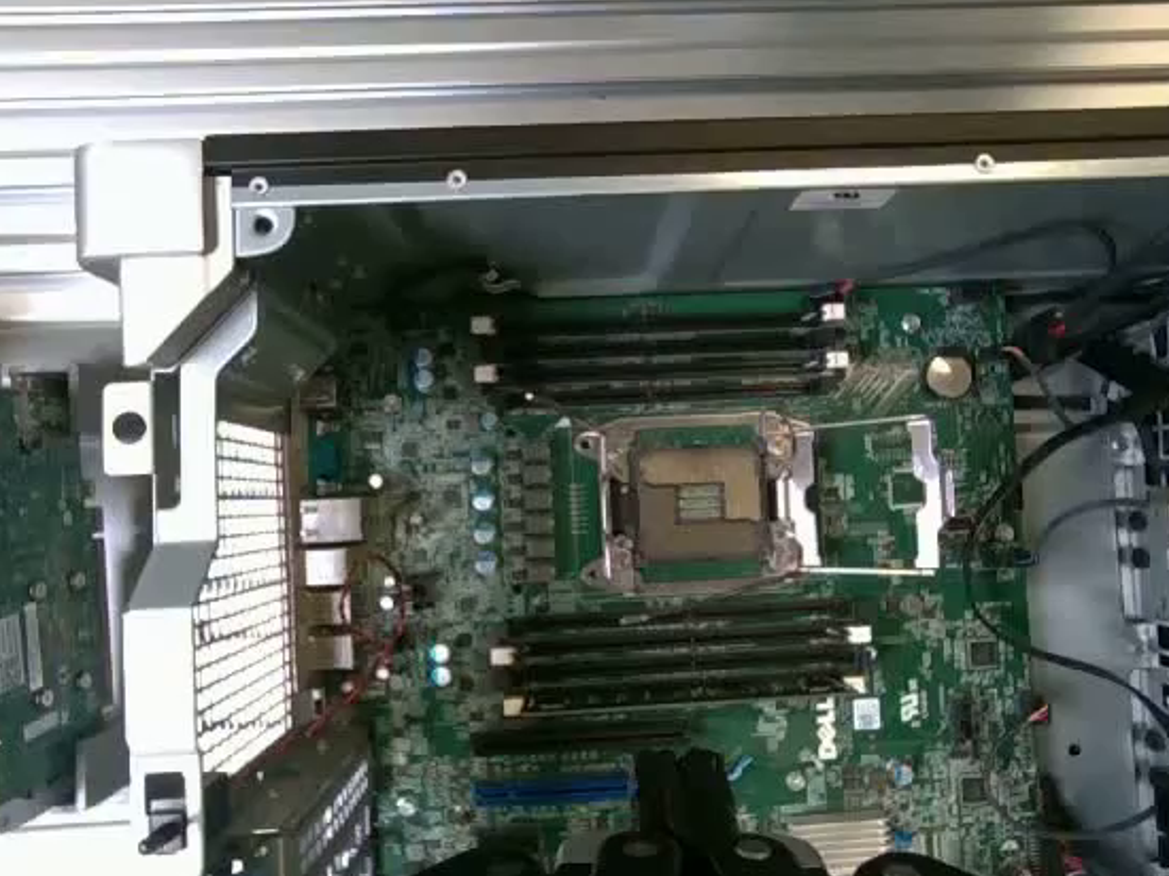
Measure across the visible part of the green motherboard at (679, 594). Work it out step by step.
Actual span ≈ 26.4 cm
Opposite edges: (350, 599), (962, 590)
Span in the image = √((962 − 350)² + (599 − 590)²) = 612 px
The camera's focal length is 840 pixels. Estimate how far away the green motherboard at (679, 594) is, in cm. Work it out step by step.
Distance from the camera = focal length × actual span / span in the image = 840 × 26.4 / 612 = 36.2 cm
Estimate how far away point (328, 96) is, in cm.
38.5
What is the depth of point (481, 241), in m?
0.275
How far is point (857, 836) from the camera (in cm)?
35.5
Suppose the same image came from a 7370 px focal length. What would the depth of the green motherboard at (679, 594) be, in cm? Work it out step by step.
Distance from the camera = focal length × actual span / span in the image = 7370 × 26.4 / 612 = 317.9 cm
